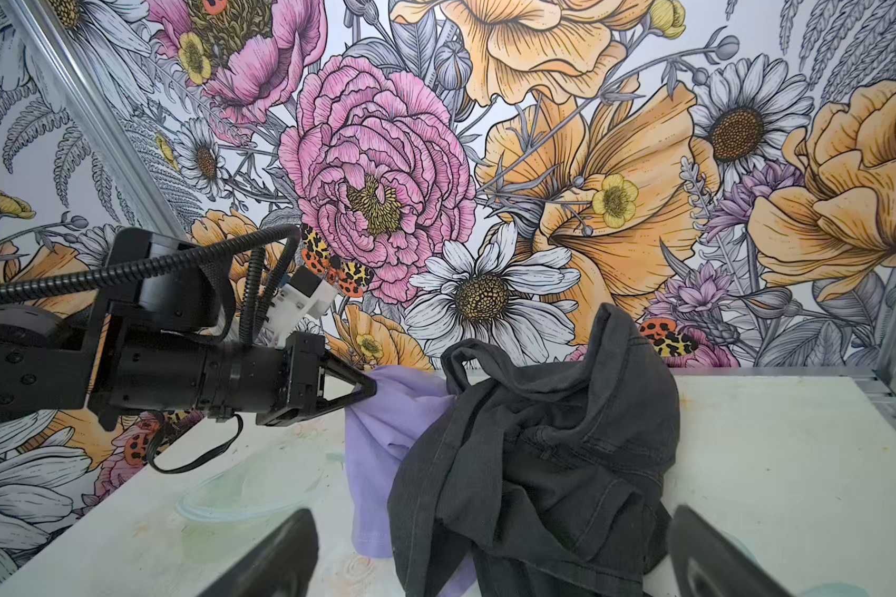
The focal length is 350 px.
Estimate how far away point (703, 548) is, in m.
0.08
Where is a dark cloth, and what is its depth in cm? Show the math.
Pixel: (527, 480)
Opposite edges: (401, 464), (672, 463)
Size in pixels = √((672 - 401)² + (464 - 463)²) = 271 px
Actual size ≈ 28.6 cm
Depth = focal length × actual size / size in pixels = 350 × 28.6 / 271 = 36.9 cm
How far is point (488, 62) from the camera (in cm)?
44.7
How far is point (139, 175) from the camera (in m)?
0.68
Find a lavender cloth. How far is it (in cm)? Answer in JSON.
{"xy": [387, 421], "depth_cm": 38.9}
